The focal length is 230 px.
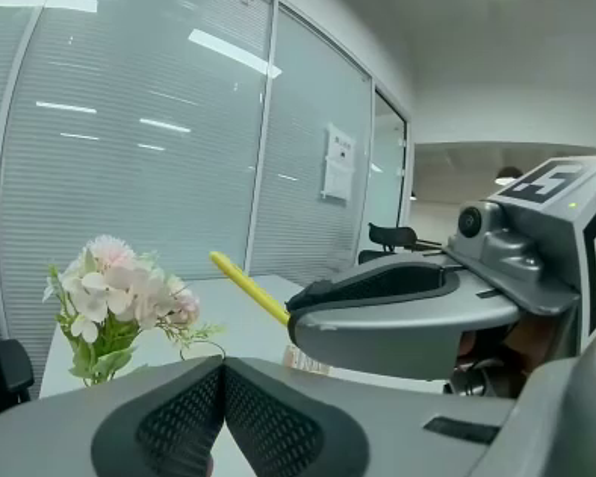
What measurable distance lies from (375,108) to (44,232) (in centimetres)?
250.3

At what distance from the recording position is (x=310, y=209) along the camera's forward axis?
56.89 inches

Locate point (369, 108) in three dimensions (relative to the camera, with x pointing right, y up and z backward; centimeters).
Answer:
(65.3, 108.4, -184.5)

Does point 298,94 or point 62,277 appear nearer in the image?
point 62,277

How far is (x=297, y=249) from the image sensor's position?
141.3cm

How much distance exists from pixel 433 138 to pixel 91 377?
3.329m

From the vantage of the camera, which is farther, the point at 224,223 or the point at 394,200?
the point at 394,200

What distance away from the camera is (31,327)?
447mm

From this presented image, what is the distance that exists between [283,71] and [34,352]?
6.008 feet

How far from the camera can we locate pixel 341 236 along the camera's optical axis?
1750 millimetres

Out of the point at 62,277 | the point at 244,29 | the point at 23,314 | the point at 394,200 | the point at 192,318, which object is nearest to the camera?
the point at 62,277

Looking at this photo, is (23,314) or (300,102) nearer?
(23,314)

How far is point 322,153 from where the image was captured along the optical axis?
1455 millimetres

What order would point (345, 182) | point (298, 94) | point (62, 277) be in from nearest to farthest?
point (62, 277), point (298, 94), point (345, 182)

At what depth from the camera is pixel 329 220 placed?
1.604m

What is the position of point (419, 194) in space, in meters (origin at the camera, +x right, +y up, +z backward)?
(2.559, 0.890, -4.744)

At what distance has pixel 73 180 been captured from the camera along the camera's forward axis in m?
0.532

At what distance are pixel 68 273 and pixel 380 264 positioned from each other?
27.6 cm

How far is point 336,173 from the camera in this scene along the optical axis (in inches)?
62.15

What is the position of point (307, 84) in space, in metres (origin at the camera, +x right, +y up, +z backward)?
(0.104, 0.941, -1.282)

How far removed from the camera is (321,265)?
1.627 m

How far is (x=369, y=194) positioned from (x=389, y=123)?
3.091 ft

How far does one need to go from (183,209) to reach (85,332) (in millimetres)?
825
